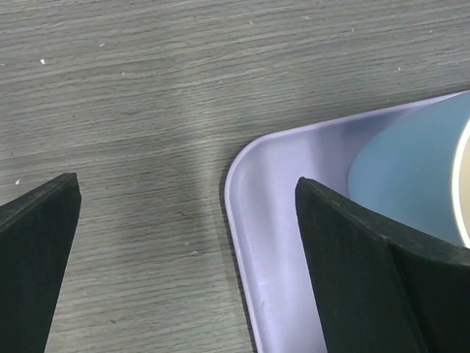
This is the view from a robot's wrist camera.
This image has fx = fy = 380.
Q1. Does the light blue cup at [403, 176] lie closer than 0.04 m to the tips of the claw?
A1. Nope.

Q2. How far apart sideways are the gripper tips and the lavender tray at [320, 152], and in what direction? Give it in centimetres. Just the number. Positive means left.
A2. -7.8

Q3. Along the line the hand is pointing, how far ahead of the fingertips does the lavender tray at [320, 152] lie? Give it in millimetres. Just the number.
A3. 55

